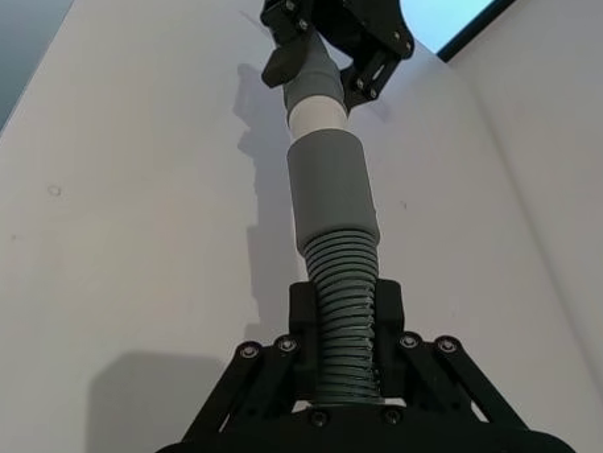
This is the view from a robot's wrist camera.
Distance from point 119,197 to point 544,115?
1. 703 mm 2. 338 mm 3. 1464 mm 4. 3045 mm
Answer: 1. 703 mm
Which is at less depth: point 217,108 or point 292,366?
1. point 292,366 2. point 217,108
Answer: 1. point 292,366
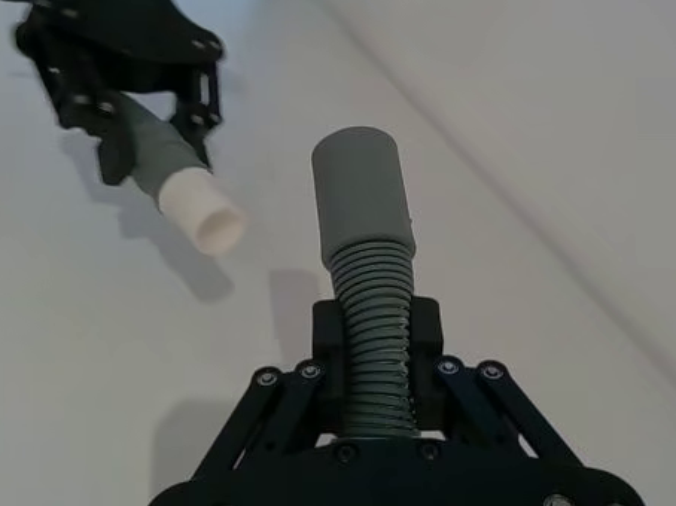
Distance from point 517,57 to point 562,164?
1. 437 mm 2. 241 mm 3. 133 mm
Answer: 3. 133 mm
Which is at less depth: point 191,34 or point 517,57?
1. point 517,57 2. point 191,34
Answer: 2. point 191,34
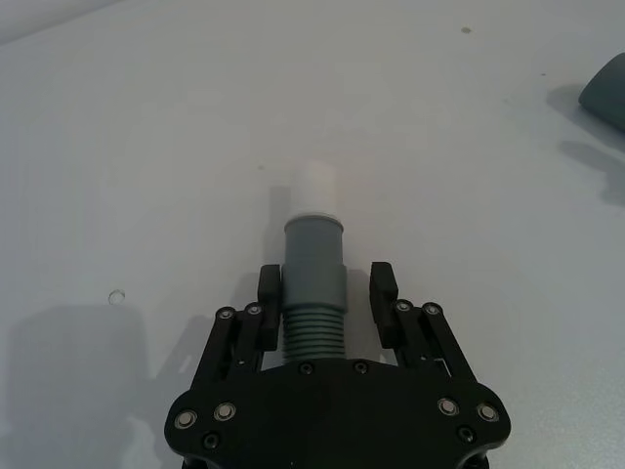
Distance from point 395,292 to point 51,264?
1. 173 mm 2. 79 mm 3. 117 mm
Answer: 1. 173 mm
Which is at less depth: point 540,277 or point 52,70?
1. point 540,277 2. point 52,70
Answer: 1. point 540,277
